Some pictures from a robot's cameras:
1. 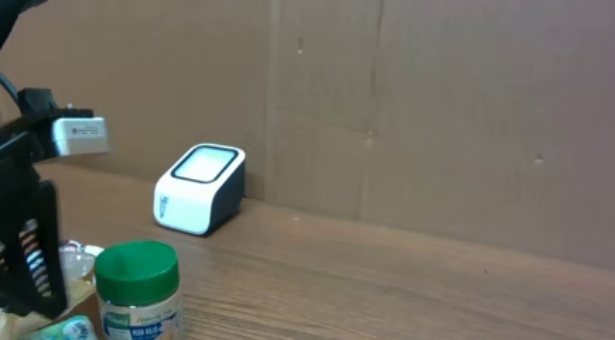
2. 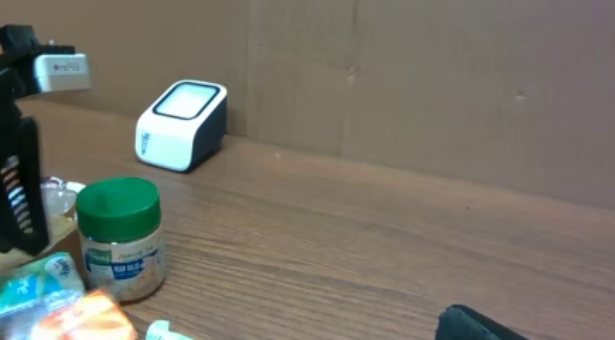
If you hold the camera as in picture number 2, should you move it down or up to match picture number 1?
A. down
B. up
B. up
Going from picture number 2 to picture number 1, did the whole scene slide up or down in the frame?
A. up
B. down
B. down
